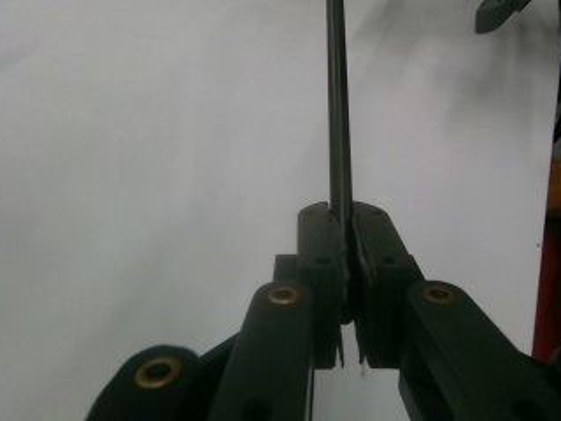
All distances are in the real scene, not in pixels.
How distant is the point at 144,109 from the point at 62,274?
0.092 m

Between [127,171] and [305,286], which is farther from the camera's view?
[127,171]

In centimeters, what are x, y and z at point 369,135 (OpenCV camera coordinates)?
(5.2, -4.4, 22.1)

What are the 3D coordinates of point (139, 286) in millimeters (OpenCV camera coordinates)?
(-55, 30, 153)

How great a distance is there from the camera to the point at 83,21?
226mm

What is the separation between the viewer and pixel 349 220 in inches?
4.27

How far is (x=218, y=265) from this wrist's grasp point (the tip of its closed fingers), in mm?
68

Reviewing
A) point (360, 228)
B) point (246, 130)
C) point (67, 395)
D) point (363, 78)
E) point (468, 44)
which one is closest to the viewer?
point (360, 228)

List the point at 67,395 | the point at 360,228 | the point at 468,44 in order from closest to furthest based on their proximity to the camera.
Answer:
1. the point at 360,228
2. the point at 67,395
3. the point at 468,44

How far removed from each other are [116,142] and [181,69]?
63mm

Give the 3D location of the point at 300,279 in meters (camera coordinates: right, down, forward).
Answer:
(0.004, 0.015, 0.080)

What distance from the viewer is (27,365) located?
0.133 m

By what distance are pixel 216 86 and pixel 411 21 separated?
181 millimetres

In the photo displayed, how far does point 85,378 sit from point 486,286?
0.177 m

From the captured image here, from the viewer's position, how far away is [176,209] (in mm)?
174

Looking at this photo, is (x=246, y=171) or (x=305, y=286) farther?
(x=246, y=171)

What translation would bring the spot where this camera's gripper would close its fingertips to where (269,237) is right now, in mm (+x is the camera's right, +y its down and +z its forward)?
(-22, 5, 62)

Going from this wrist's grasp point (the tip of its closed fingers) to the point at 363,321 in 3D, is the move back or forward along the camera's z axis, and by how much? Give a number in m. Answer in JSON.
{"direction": "back", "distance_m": 0.029}

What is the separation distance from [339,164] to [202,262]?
0.251 feet

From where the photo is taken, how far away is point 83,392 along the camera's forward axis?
0.433 feet

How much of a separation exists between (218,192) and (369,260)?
11.4 cm

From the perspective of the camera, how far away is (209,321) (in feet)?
0.496

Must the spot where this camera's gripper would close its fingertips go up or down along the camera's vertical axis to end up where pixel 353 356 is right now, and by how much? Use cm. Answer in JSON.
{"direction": "down", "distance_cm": 5.2}

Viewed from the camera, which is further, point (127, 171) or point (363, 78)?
point (363, 78)

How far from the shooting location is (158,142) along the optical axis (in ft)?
0.627

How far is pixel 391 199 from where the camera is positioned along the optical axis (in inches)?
7.86

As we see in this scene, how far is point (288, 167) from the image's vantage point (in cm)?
19.8
